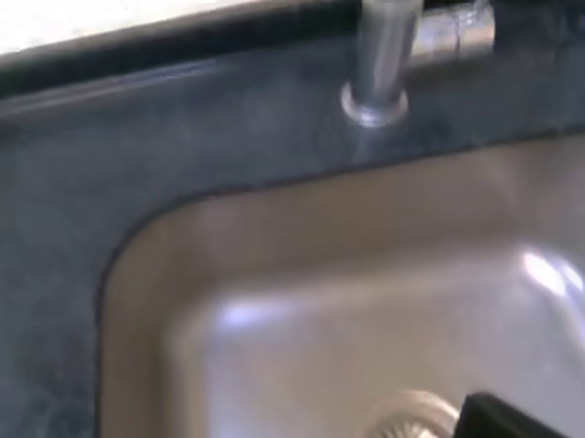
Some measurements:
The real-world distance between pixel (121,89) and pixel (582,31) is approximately 32.4 cm.
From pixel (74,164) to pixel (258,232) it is 13.9 cm.
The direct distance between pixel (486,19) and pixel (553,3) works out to 10.9 cm.
